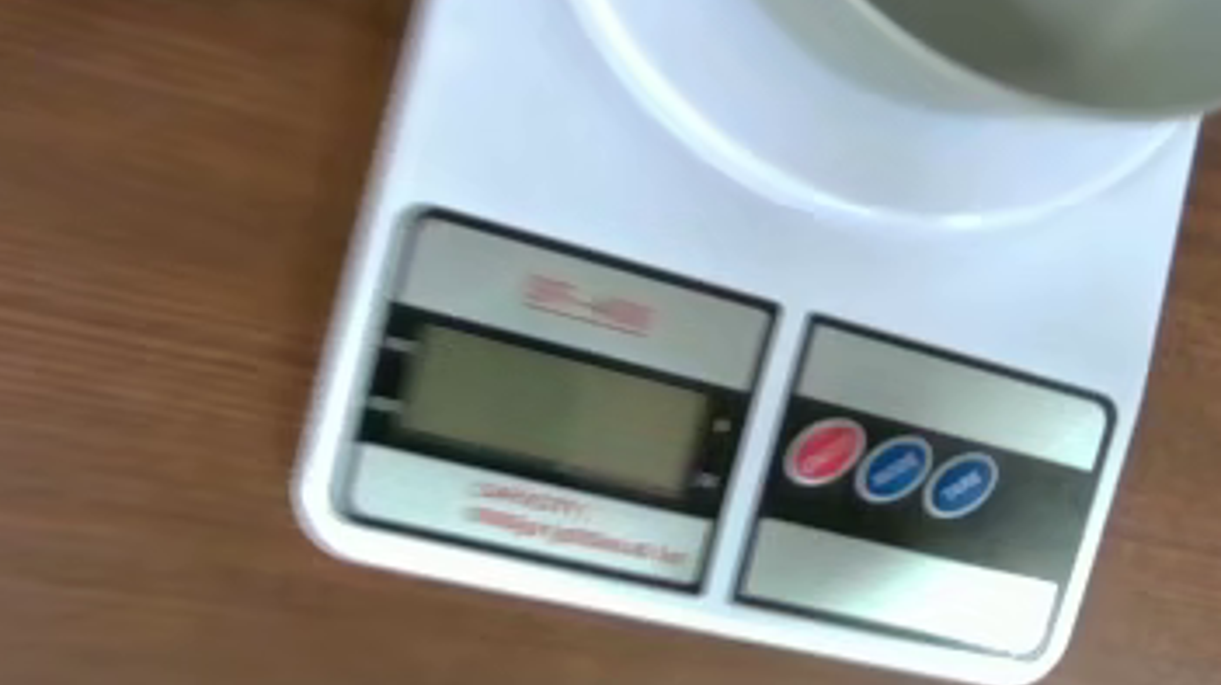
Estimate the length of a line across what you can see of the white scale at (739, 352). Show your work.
Actual size ≈ 15.2 cm
Edges: (387, 128), (1158, 314)
Apparent size = √((1158 − 387)² + (314 − 128)²) = 793 px
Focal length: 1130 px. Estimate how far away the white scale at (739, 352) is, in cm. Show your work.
Distance = focal length × actual size / apparent size = 1130 × 15.2 / 793 = 21.7 cm
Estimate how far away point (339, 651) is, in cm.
20.8
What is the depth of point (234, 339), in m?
0.20
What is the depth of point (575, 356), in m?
0.20
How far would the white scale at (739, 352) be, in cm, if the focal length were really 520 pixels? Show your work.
Distance = focal length × actual size / apparent size = 520 × 15.2 / 793 = 10.0 cm
